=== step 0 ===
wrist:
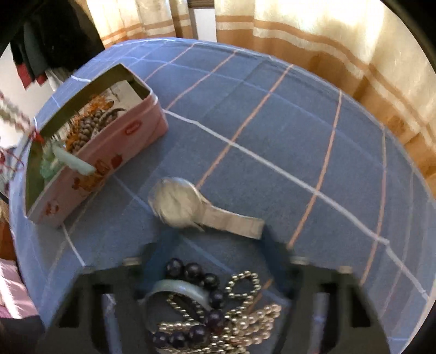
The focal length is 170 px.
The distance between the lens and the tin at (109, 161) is 13.6 centimetres.
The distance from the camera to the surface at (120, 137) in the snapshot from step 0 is 12.6 centimetres.
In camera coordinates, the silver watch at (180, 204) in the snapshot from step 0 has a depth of 11.6 centimetres.
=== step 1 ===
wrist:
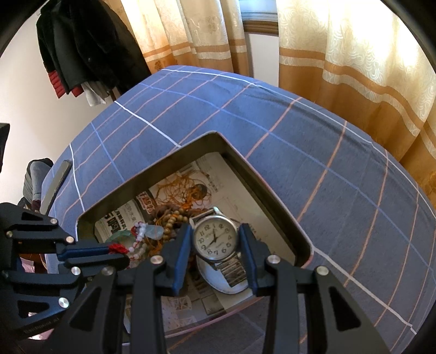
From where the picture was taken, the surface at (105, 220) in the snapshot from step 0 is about 13.0 centimetres away.
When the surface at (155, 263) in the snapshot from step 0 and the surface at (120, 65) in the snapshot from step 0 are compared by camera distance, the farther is the surface at (120, 65) in the snapshot from step 0.
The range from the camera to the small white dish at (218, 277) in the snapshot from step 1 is 13.4 centimetres.
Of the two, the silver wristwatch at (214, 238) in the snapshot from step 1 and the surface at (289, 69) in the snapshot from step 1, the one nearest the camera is the silver wristwatch at (214, 238) in the snapshot from step 1.
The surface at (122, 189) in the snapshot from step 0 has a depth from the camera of 14.1 centimetres.
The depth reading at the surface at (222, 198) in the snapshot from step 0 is 13.1 centimetres.
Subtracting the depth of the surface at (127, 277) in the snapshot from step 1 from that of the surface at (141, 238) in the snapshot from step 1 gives 7.6 centimetres.
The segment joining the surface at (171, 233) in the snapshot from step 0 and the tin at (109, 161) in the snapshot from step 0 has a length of 9.4 centimetres.
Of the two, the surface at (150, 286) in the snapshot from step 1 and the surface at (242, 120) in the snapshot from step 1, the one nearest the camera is the surface at (150, 286) in the snapshot from step 1.
